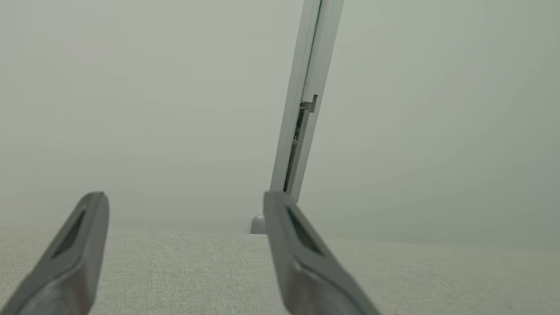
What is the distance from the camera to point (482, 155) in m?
0.909

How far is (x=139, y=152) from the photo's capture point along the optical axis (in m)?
0.716

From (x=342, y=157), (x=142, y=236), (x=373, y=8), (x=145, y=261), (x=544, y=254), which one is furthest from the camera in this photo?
(x=342, y=157)

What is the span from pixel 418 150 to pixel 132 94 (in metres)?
0.582

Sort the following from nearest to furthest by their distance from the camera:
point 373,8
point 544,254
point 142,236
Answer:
point 142,236, point 544,254, point 373,8

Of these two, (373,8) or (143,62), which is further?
(373,8)

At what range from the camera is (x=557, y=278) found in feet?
1.707

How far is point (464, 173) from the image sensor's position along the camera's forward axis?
915mm

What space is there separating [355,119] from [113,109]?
465mm

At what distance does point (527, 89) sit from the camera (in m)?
0.885

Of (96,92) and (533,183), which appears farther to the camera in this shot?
(533,183)

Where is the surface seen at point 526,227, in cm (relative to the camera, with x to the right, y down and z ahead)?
(55.3, 16.4, 100.6)

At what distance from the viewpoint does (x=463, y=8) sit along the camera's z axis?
31.26 inches

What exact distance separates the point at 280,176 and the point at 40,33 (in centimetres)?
52.2

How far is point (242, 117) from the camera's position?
2.467ft

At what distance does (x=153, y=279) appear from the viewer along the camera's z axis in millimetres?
342

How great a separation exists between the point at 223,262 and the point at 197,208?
401mm

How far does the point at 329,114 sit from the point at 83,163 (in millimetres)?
485

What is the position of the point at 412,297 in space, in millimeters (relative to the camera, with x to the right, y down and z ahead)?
(124, 135, 399)

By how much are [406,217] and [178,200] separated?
19.54 inches

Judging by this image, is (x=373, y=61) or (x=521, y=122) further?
(x=521, y=122)

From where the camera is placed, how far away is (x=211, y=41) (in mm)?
692

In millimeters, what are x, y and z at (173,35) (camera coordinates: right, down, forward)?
(-186, -215, 670)
